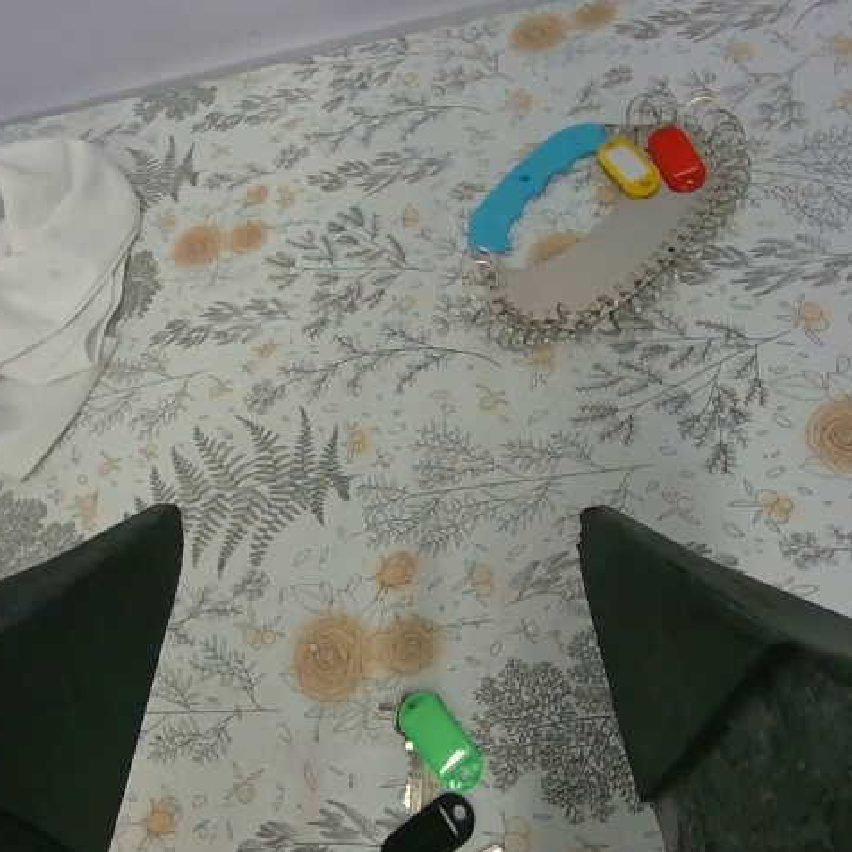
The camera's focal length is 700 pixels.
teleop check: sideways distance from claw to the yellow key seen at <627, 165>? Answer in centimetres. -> 14.9 centimetres to the right or so.
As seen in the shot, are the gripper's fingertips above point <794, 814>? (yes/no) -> Yes.
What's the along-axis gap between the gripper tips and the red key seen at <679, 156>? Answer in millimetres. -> 312 millimetres or so.
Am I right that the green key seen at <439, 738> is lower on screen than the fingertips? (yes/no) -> Yes.
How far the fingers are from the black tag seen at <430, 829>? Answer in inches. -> Close to 9.0 inches.
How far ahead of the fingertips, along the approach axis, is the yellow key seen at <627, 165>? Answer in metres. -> 0.319 metres along the approach axis.
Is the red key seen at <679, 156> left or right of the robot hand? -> Should be right.
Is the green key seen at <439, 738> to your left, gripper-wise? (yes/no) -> no
